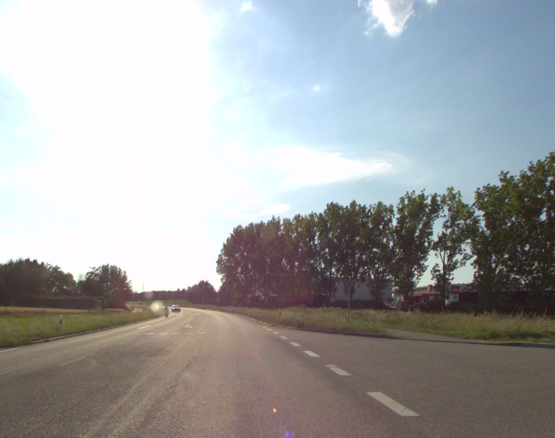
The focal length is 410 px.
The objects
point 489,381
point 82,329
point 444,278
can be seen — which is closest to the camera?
point 489,381

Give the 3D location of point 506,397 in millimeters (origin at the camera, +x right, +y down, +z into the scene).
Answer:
(3646, 2846, 6637)

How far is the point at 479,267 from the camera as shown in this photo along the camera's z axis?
4857 cm

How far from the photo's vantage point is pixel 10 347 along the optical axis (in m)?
14.1

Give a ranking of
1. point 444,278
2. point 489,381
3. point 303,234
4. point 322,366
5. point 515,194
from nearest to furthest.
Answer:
point 489,381 < point 322,366 < point 515,194 < point 444,278 < point 303,234

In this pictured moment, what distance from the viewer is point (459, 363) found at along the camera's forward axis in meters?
10.3

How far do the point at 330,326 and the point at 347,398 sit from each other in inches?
591

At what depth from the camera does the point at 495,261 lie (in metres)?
54.6

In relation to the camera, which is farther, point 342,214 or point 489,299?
point 342,214

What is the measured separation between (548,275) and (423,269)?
58.5 ft

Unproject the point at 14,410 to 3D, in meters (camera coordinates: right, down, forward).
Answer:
(-3.89, 2.75, 5.17)

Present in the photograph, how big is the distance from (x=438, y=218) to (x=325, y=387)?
60698 mm

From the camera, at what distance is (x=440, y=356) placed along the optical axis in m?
11.6

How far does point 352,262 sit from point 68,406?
2699 inches

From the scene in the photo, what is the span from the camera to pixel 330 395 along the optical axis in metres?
6.39

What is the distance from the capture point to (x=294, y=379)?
7869 millimetres

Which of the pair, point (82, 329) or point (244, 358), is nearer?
point (244, 358)

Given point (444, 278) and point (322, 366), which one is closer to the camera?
point (322, 366)

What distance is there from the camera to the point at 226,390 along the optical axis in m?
6.73

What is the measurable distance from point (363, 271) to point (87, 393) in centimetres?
6232

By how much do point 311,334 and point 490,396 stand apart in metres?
14.0

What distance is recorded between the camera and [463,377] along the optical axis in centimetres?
842

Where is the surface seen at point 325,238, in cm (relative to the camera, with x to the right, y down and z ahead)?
(760, 354, 7042)
